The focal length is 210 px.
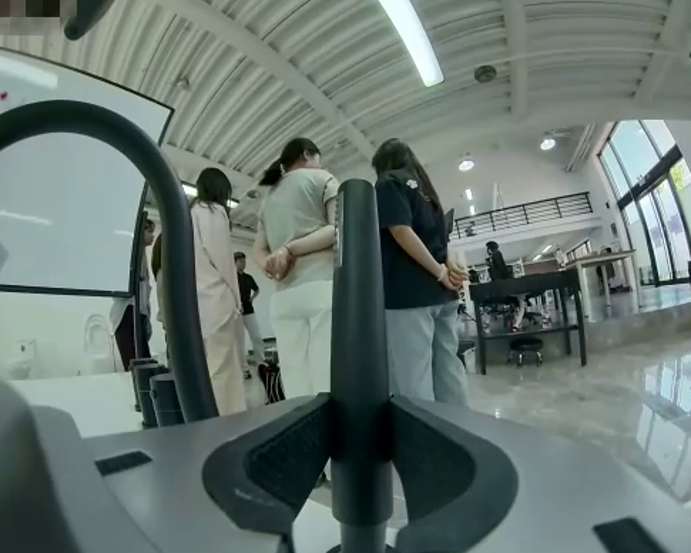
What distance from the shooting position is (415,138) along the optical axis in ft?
8.241

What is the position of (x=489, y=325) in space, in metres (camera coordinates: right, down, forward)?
(1.542, 0.515, 1.984)

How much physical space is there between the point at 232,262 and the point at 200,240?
7.53 inches

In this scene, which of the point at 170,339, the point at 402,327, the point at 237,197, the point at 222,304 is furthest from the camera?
the point at 237,197

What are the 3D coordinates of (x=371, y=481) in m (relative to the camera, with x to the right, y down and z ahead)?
(0.011, 0.103, 0.081)

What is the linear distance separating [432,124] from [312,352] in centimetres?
289.0

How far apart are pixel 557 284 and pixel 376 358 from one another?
211.4 centimetres

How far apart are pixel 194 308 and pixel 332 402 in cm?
10.6

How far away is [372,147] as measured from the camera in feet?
8.457

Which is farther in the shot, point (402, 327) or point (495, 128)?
point (495, 128)

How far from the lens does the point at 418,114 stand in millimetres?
2118

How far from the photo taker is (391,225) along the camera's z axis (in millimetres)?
718

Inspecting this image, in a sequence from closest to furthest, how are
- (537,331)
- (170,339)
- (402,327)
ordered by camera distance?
(170,339) < (402,327) < (537,331)

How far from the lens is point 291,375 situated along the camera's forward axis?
2.545 ft

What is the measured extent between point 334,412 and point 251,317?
10.596ft

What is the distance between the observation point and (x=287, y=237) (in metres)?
0.818

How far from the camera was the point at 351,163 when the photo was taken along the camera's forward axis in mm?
2975

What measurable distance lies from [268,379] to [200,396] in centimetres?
148.9

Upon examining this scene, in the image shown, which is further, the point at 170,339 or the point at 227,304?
the point at 227,304

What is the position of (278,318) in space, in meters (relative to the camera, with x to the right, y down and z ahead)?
(-0.262, 0.161, 0.810)

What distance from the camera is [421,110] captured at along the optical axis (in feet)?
6.732

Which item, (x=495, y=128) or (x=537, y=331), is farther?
(x=495, y=128)

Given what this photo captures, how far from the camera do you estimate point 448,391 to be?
0.736 meters
